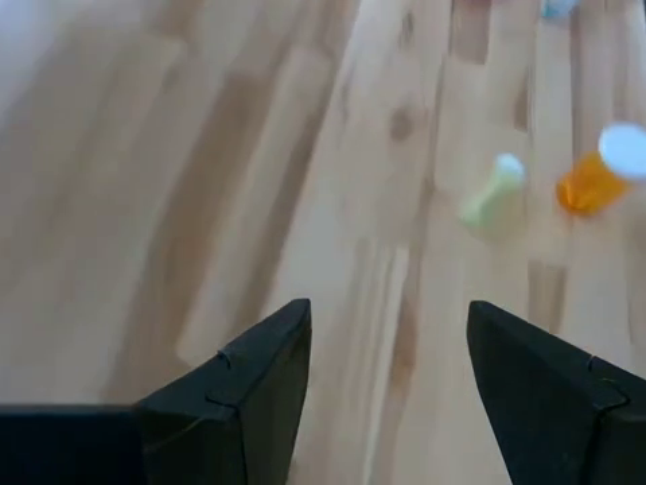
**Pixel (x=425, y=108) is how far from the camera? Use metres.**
0.372

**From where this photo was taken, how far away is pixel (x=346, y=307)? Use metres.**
0.292

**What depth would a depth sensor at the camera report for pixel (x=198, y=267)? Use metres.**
0.294

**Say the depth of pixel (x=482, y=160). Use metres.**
0.355

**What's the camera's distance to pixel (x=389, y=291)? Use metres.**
0.300

